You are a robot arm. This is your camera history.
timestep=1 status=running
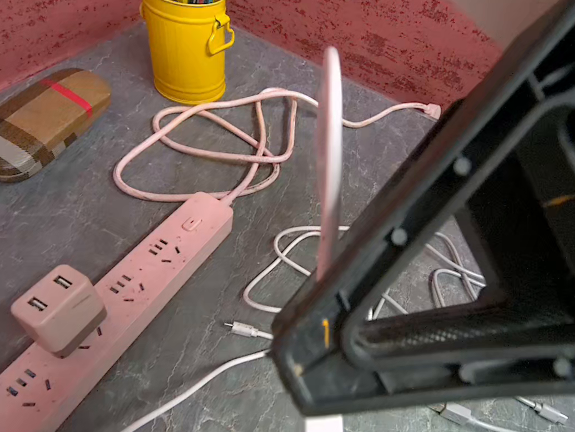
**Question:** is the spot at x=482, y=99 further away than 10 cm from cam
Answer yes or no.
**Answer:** No.

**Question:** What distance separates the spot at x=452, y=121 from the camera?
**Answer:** About 6.9 cm.

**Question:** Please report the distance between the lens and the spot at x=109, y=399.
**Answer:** About 27.8 cm.

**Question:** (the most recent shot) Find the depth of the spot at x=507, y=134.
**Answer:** About 6.2 cm.

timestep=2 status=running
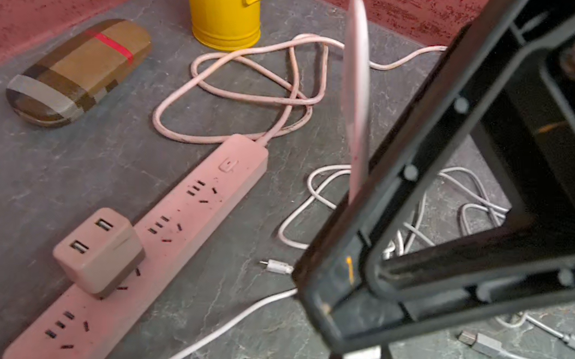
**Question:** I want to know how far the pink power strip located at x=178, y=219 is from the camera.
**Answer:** About 33.3 cm.

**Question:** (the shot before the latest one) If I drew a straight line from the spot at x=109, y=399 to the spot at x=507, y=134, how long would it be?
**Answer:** About 30.6 cm.

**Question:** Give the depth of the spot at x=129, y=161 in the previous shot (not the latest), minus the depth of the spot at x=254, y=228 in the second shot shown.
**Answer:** 6.9 cm.

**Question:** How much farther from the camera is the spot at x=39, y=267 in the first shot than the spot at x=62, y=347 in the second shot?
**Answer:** 6.3 cm.

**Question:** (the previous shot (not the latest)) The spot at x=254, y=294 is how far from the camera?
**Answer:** About 34.7 cm.

